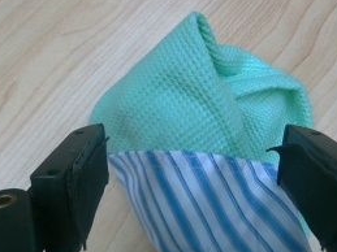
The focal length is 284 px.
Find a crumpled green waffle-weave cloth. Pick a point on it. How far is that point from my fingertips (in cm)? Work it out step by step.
Where the fingertips would meet: pixel (198, 153), depth ≈ 11.2 cm
Crumpled green waffle-weave cloth: pixel (203, 95), depth ≈ 12.0 cm
Ahead = object depth - fingertip depth = 12.0 - 11.2 = 0.8 cm
Right of the fingertips ≈ 0.3 cm
Down from the fingertips ≈ -2.4 cm
Total distance = √(ahead² + right² + down²) = √(0.8² + 0.3² + (-2.4)²) = 2.5 cm
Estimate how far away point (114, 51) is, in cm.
17.9
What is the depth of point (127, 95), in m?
0.132
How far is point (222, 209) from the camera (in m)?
0.113
